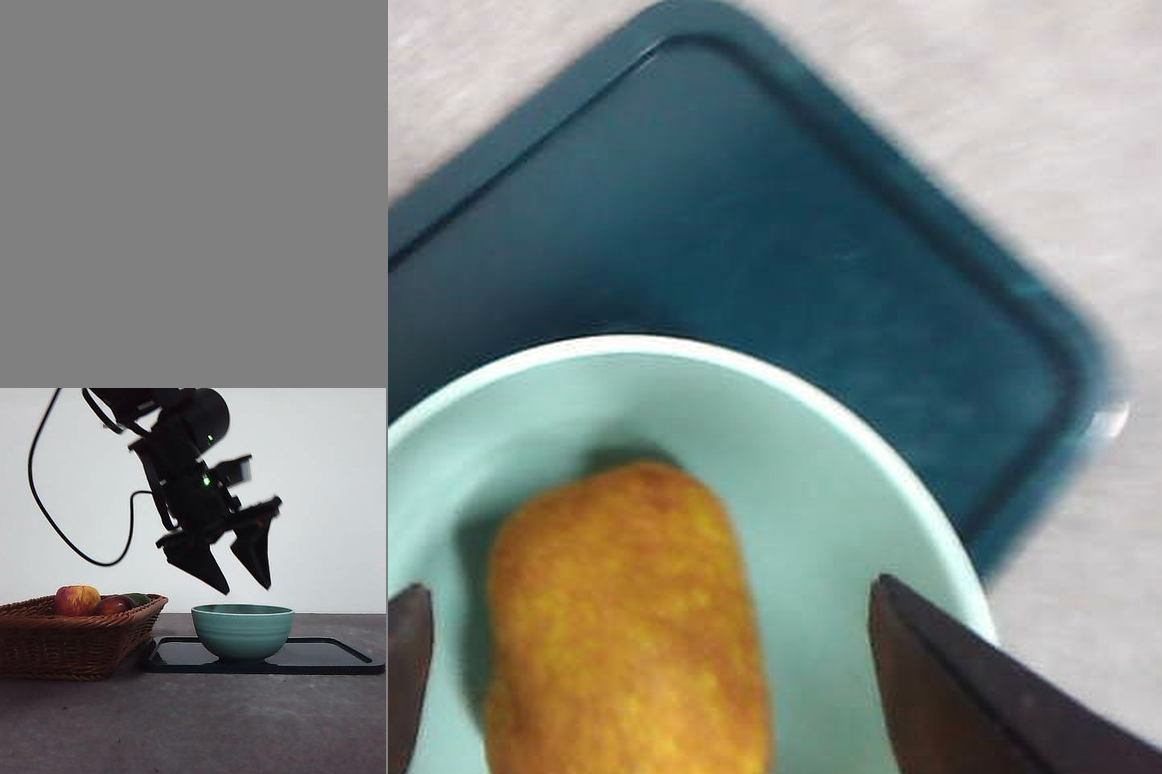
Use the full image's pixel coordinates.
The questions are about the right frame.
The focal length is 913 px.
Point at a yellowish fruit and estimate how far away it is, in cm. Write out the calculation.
Position in the image: (631, 658)
Edges: (491, 660), (762, 660)
Apparent size = 762 - 491 = 271 px
Real size ≈ 5.2 cm
Distance = focal length × real size / apparent size = 913 × 5.2 / 271 = 17.5 cm
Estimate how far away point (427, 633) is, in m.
0.120
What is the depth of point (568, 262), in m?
0.230
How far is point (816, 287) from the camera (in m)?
0.237
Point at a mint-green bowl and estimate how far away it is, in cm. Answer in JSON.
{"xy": [842, 486], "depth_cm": 17.7}
